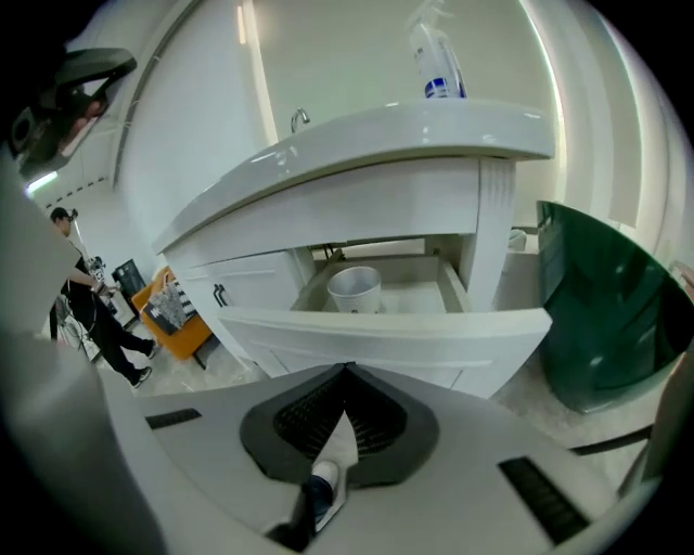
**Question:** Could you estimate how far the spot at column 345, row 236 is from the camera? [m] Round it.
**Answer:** It's about 0.23 m away.

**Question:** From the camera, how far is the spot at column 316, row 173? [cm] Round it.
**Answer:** The spot at column 316, row 173 sits about 17 cm away.

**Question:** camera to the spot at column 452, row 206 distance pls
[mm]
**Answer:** Depth: 162 mm.

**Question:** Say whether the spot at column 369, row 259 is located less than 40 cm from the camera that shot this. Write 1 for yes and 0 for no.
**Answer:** 1

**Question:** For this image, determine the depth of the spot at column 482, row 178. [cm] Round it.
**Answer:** It's roughly 13 cm from the lens.

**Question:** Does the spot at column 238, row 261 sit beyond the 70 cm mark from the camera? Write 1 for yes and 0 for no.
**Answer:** 0

